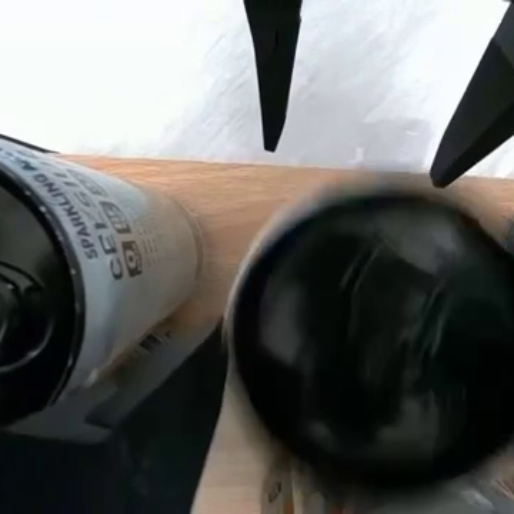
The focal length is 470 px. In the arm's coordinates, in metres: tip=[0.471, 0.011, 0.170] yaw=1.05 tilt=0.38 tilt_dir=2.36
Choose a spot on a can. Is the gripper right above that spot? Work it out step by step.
Can: pixel (30, 256)
Going straight down, the gripper lands at: (362, 337)
Gap right in the image ≈ -0.058 m
Gap up in the image ≈ 0.019 m
Image right, in the arm's axes = (cos(yaw), sin(yaw)) = (cos(1.05), sin(1.05)) = (0.498, 0.867)
Image up, in the arm's axes = (-sin(yaw), cos(yaw)) = (-0.867, 0.498)
Move = gap right × image right + gap up × image up = -0.058 × (0.498, 0.867) + 0.019 × (-0.867, 0.498) = (-0.045, -0.041) m
Goal = tip + move = (0.471, 0.011) + (-0.045, -0.041) = (0.426, -0.030) m
Distance to move = √((-0.045)² + (-0.041)²) = 0.061 m
Lined up (within 0.02 m)? 0.061 ≥ 0.02, so no
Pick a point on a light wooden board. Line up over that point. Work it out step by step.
Light wooden board: pixel (230, 193)
Going straight down, the gripper lands at: (362, 337)
Gap right in the image ≈ -0.041 m
Gap up in the image ≈ 0.051 m
Image right, in the arm's axes = (cos(yaw), sin(yaw)) = (cos(1.05), sin(1.05)) = (0.498, 0.867)
Image up, in the arm's axes = (-sin(yaw), cos(yaw)) = (-0.867, 0.498)
Move = gap right × image right + gap up × image up = -0.041 × (0.498, 0.867) + 0.051 × (-0.867, 0.498) = (-0.065, -0.010) m
Goal = tip + move = (0.471, 0.011) + (-0.065, -0.010) = (0.406, 0.001) m
Distance to move = √((-0.065)² + (-0.010)²) = 0.066 m
Lined up to begin with (within 0.02 m)? 0.066 ≥ 0.02, so no
